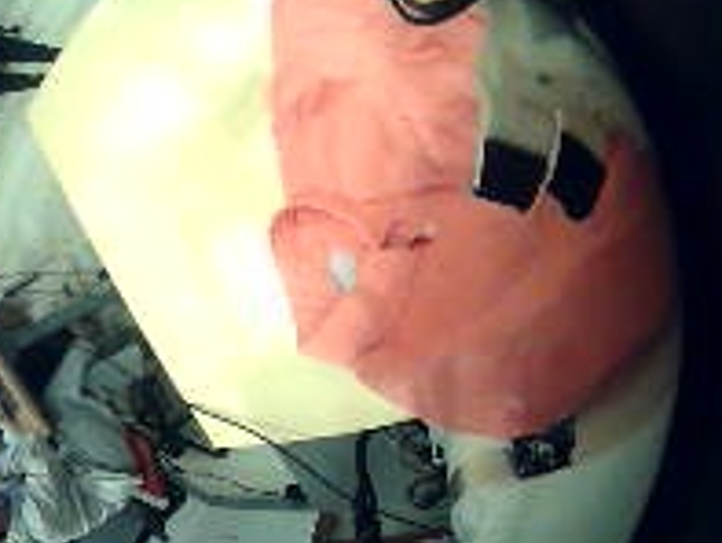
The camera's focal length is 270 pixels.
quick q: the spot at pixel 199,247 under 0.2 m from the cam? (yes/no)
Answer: no
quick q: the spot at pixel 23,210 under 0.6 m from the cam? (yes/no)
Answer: no
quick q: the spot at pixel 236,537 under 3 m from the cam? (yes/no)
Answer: yes
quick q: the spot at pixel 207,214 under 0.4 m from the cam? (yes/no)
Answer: yes
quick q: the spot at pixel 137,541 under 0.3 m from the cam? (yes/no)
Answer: no
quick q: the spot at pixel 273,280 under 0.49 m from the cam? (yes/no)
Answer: yes
